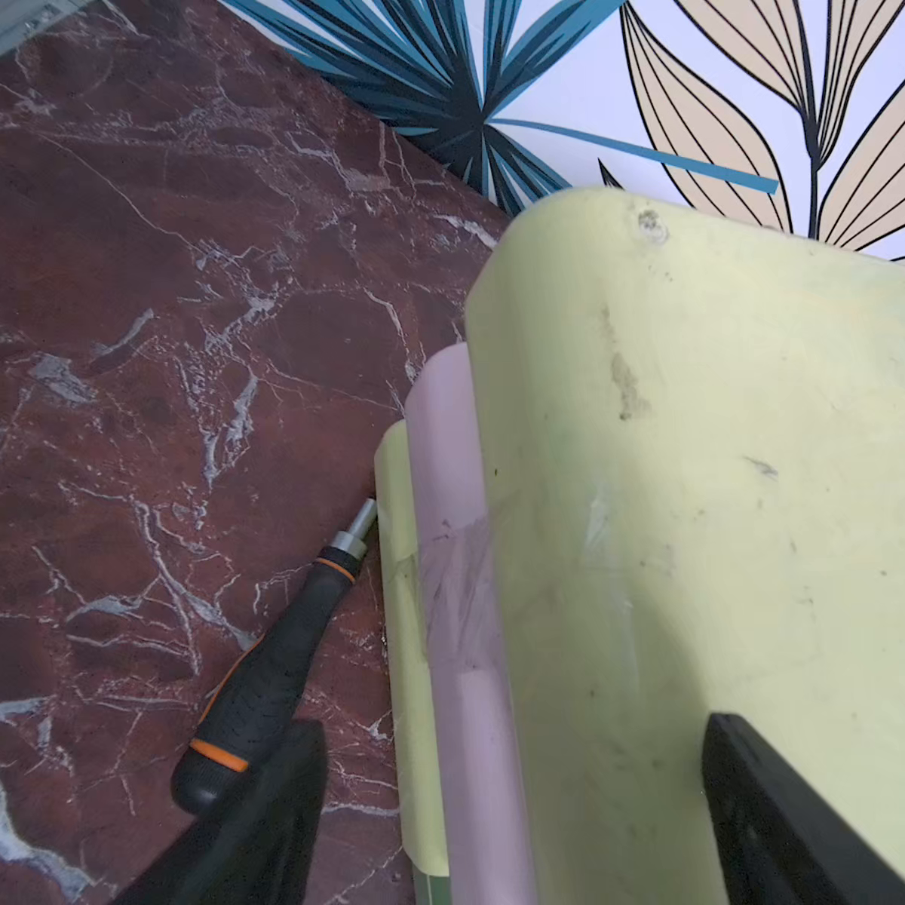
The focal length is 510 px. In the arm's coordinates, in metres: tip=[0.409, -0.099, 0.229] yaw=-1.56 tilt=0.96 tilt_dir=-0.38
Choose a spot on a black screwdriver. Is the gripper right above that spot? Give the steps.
Black screwdriver: pixel (275, 665)
Going straight down, the gripper lands at: (323, 697)
Error right in the image ≈ -0.028 m
Error up in the image ≈ 0.014 m
Image right, in the arm's axes = (cos(yaw), sin(yaw)) = (cos(-1.56), sin(-1.56)) = (0.011, -1.000)
Image up, in the arm's axes = (-sin(yaw), cos(yaw)) = (1.000, 0.011)
Move = error right * image right + error up * image up = -0.028 * (0.011, -1.000) + 0.014 * (1.000, 0.011) = (0.014, 0.028) m
Goal = tip + move = (0.409, -0.099) + (0.014, 0.028) = (0.423, -0.071) m
Length of the move = sqrt(0.014^2 + 0.028^2) = 0.031 m
Lined up (within 0.02 m)? 0.031 >= 0.02, so no
